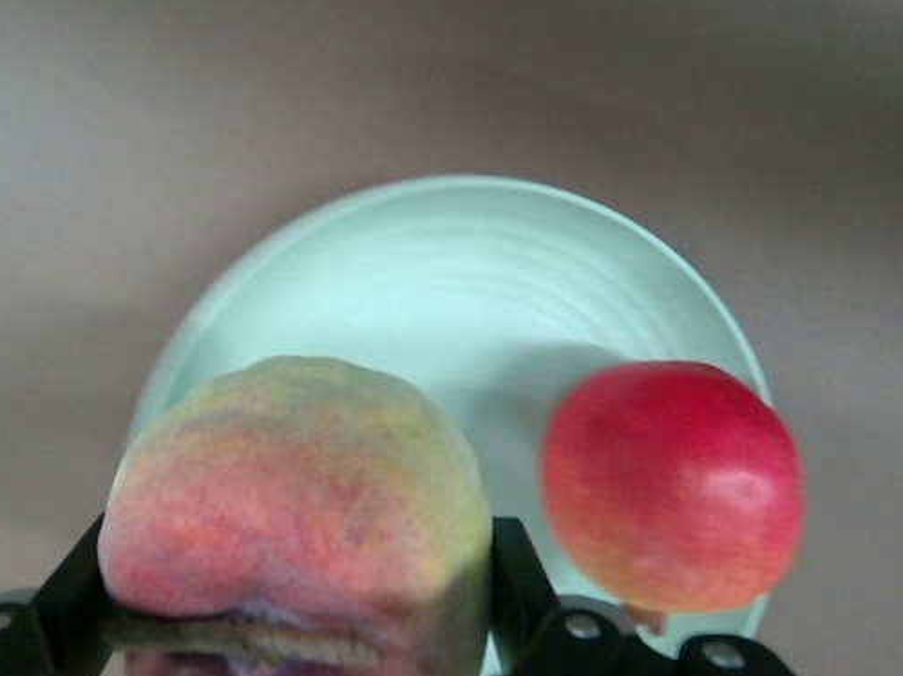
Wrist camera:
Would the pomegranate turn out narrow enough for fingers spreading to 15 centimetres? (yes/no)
yes
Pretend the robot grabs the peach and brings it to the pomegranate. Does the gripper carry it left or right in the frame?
right
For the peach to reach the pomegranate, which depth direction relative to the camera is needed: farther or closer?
farther
